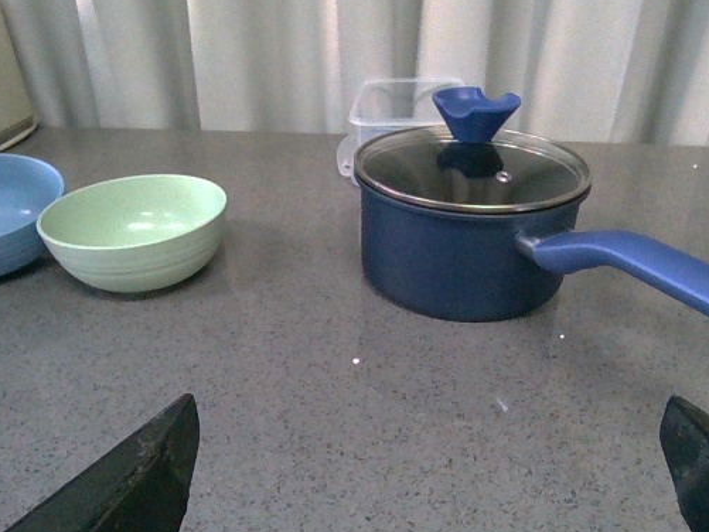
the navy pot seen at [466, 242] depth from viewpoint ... 0.352 m
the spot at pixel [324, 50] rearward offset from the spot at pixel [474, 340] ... 0.384 m
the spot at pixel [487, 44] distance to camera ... 0.706 m
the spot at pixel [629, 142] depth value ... 0.764 m
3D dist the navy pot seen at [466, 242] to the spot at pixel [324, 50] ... 0.497 m
